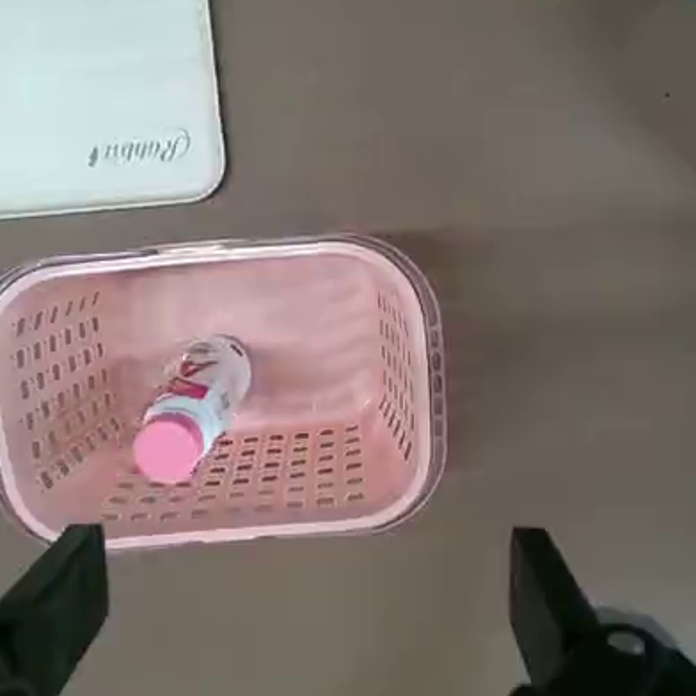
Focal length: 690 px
To move the cap at x=171, y=441 to the centre of the picture, should it be slid left or right?
Answer: right
If you rescaled a life-size picture of the pink basket at x=332, y=450 to the real size of the cap at x=171, y=441, would it get bigger?
Answer: no
Would you advise leaving a smaller empty area for the pink basket at x=332, y=450 than for the cap at x=171, y=441 on a desk?
Answer: no
